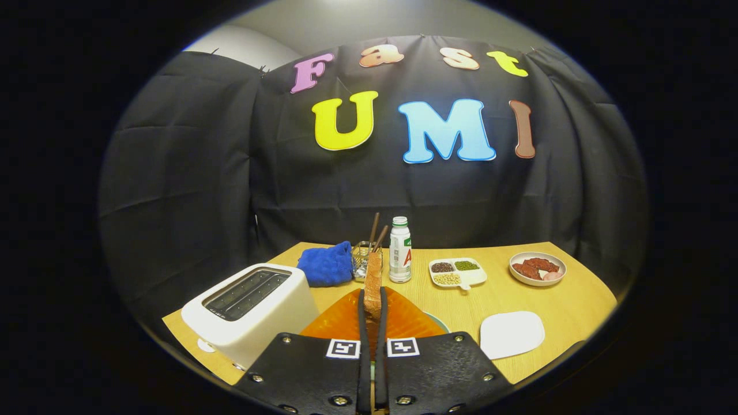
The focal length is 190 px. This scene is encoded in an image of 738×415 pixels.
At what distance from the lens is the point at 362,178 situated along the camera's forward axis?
744mm

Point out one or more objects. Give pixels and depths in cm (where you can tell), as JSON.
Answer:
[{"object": "orange ribbed plate", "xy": [340, 320], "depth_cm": 9.2}, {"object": "blue cloth", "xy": [327, 264], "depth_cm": 50.1}, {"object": "white toaster", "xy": [251, 308], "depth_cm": 16.4}, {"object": "white tray", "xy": [512, 334]}, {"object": "small bottle", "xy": [400, 249], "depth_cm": 47.5}, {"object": "wooden table", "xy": [576, 305]}]

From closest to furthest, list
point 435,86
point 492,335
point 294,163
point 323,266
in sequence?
point 492,335
point 323,266
point 435,86
point 294,163

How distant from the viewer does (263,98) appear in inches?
31.20

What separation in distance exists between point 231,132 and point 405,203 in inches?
40.73

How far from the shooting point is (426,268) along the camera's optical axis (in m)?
0.563

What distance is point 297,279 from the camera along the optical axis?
245 mm

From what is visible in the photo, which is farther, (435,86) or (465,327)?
(435,86)

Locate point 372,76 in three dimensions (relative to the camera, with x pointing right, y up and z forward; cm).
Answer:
(-1.2, 73.3, 64.6)

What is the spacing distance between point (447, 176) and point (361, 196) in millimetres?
351

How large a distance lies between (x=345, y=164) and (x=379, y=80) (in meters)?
0.487

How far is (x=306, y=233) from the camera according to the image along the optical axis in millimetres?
867

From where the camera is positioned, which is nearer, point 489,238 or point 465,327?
point 465,327

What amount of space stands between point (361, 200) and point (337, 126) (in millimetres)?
393

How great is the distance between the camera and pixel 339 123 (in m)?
0.727

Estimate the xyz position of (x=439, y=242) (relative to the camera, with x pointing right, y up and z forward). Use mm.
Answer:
(255, -126, 721)

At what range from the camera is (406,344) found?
63 millimetres

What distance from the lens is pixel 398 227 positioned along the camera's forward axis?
1.554 ft
